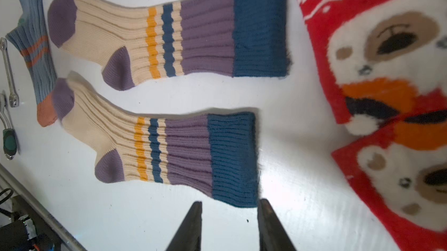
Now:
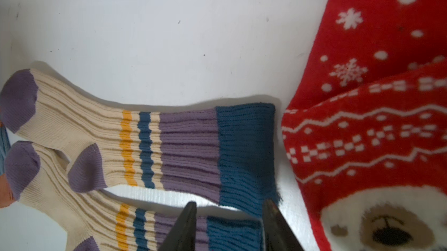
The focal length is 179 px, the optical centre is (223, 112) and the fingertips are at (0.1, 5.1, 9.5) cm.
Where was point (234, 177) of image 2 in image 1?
[247, 45]
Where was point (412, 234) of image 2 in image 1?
[417, 33]
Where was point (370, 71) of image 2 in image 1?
out of view
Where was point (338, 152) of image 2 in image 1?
out of view
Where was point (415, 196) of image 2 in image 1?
out of view
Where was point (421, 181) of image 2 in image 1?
out of view
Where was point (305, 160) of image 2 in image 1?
out of view
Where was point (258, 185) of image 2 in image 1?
[269, 45]
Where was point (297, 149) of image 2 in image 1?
out of view
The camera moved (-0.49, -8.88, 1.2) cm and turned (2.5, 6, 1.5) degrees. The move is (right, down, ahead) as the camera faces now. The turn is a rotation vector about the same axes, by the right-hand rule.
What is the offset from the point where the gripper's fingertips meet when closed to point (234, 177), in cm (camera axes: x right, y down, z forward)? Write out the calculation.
In image 1: (247, 45)
Lens distortion: small
Corrected for the turn = (247, 45) rotated by (-2.5, -6, -1.5) degrees = (226, 54)
Disparity in y = 54 − 177 = -123 px
Pixels from centre = 54 − 112 = -58 px
Depth = (focal length × move down − pixels from centre × move ahead) ÷ disparity = (179 × (-8.88) − (-58) × 1.2) ÷ (-123) = (-1589.52 − (-69.6)) ÷ (-123) = -1519.92 ÷ (-123) = 12.4 cm
Right of the camera ≈ 0.7 cm
Down from the camera ≈ 4.3 cm
From the fingertips = (right, down, depth) − fingertips = (0.7, 4.3, 12.4) − (0.1, 5.1, 9.5) = (0.6, -0.8, 2.9) cm
Between the fingers? no
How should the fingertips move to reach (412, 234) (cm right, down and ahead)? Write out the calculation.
In image 1: (417, 33)
Lens distortion: small
Corrected for the turn = (417, 33) rotated by (-2.5, -6, -1.5) degrees = (376, 45)
Disparity in y = 45 − 234 = -189 px
Pixels from centre = 45 − 112 = -67 px
Depth = (focal length × move down − pixels from centre × move ahead) ÷ disparity = (179 × (-8.88) − (-67) × 1.2) ÷ (-189) = (-1589.52 − (-80.4)) ÷ (-189) = -1509.12 ÷ (-189) = 8.0 cm
Right of the camera ≈ 8.5 cm
Down from the camera ≈ 5.1 cm
From the fingertips = (right, down, depth) − fingertips = (8.5, 5.1, 8.0) − (0.1, 5.1, 9.5) = (8.4, 0.0, -1.5) cm
Between the fingers? no
